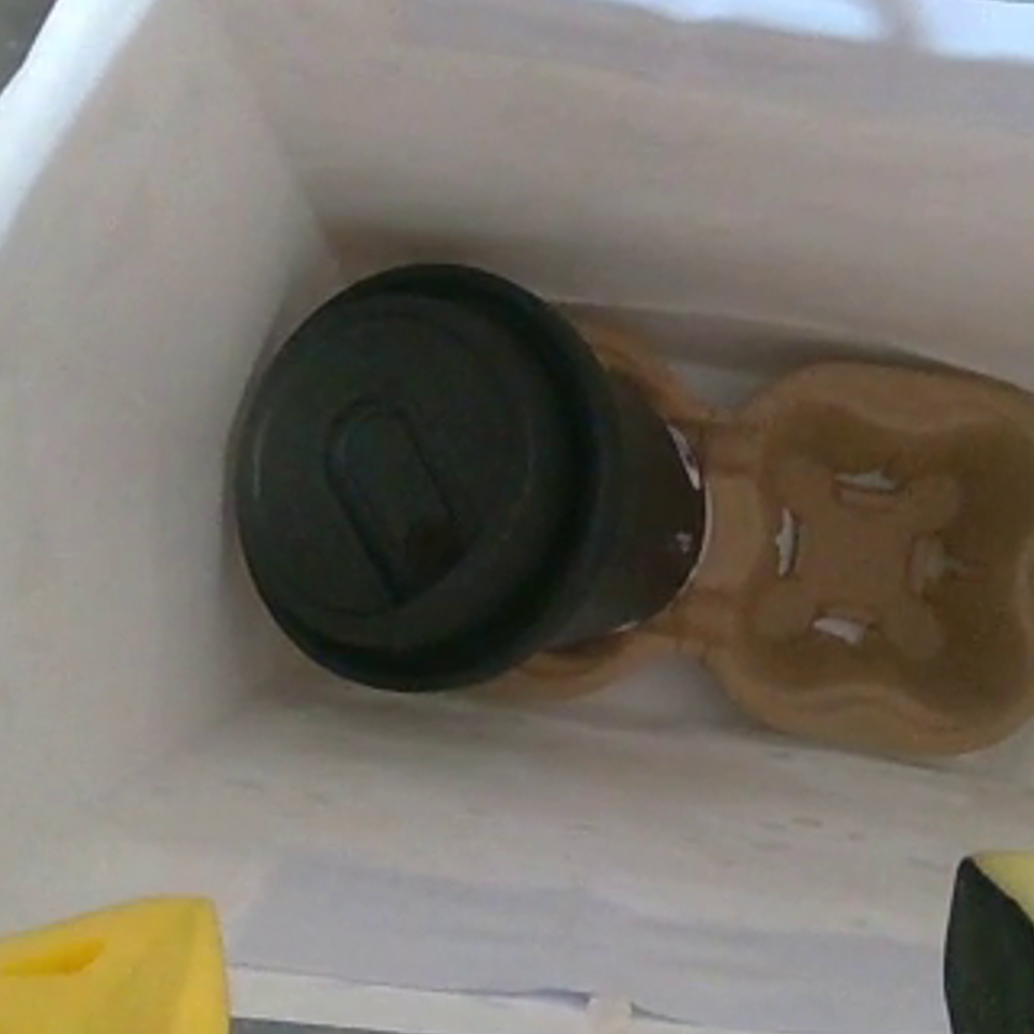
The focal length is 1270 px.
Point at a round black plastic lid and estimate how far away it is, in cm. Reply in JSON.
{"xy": [439, 481], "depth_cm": 25.0}
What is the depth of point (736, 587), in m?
0.357
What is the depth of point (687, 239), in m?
0.266
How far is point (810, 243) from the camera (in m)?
0.253
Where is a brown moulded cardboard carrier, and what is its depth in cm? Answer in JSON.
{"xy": [890, 562], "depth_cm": 38.9}
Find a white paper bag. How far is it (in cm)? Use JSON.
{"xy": [842, 159], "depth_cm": 19.9}
